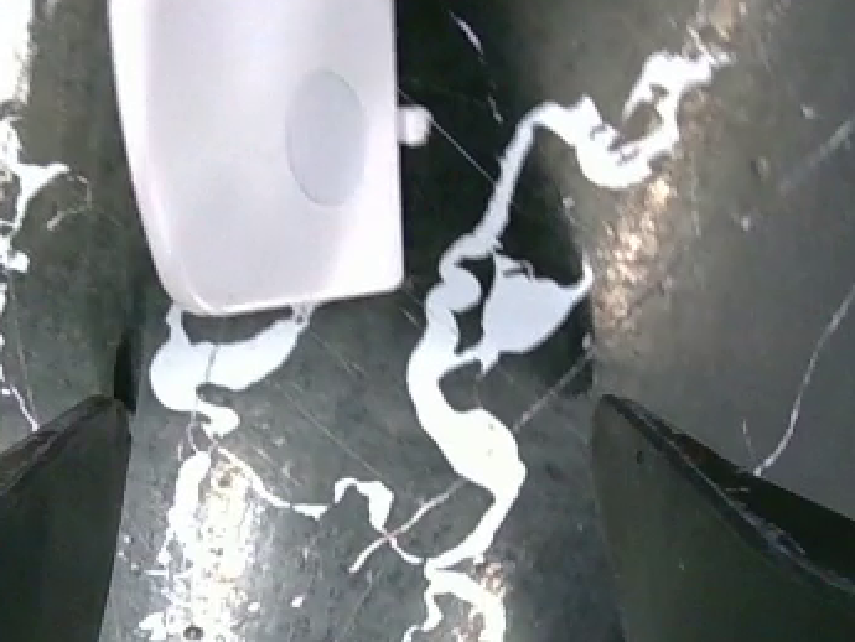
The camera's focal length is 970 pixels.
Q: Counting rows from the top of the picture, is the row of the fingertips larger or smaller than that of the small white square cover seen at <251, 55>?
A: The row number is larger for the fingertips.
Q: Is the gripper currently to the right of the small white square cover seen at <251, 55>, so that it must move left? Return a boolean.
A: True
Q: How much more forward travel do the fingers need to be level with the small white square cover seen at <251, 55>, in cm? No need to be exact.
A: It's 2 cm.
